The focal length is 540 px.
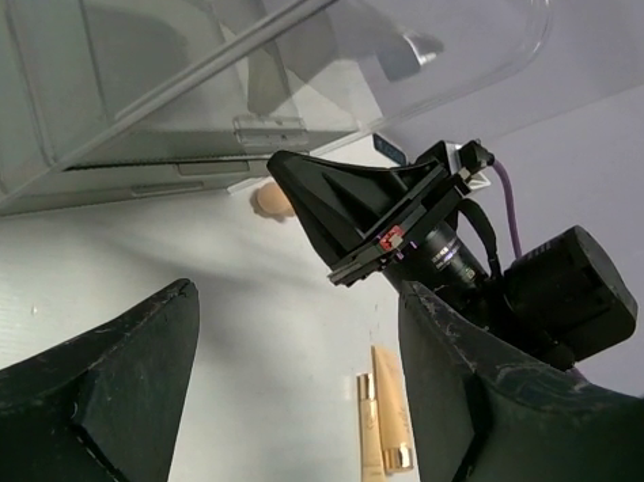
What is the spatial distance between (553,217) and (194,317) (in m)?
0.766

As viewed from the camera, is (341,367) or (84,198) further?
(341,367)

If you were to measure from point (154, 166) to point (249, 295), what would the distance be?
0.706 ft

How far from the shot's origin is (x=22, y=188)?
0.285m

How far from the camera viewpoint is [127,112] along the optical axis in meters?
0.235

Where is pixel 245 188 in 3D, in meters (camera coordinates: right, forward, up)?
(-0.078, 0.540, 0.054)

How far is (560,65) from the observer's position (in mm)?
708

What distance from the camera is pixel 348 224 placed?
33.0cm

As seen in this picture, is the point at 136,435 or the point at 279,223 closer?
the point at 136,435

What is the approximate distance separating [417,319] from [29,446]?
0.078 m

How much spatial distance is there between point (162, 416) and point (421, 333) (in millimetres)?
59

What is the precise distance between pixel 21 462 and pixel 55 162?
234 millimetres

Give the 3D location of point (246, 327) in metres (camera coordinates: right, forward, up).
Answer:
(-0.070, 0.498, -0.081)

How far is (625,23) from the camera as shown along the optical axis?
0.638 metres

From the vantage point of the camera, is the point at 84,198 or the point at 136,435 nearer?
the point at 136,435

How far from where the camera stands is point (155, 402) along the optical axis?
0.111m

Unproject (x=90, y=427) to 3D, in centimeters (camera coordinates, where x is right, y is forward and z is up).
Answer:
(-3.5, 8.0, -2.8)

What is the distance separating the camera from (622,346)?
720 mm

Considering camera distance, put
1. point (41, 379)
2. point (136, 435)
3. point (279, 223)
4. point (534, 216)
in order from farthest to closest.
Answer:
point (534, 216)
point (279, 223)
point (136, 435)
point (41, 379)

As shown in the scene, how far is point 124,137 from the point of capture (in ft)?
0.831

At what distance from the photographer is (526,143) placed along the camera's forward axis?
2.800 ft

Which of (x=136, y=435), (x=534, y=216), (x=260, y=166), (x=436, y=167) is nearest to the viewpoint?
(x=136, y=435)
